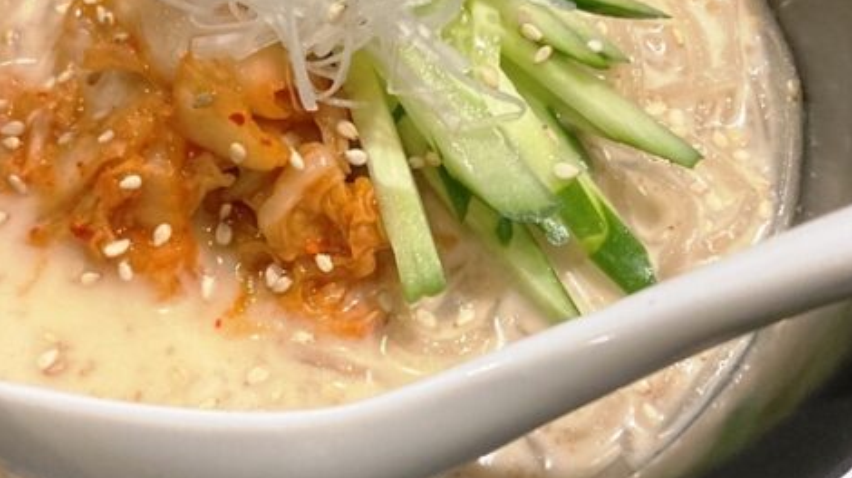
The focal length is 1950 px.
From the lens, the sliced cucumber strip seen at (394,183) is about twenty-eight centimetres away.
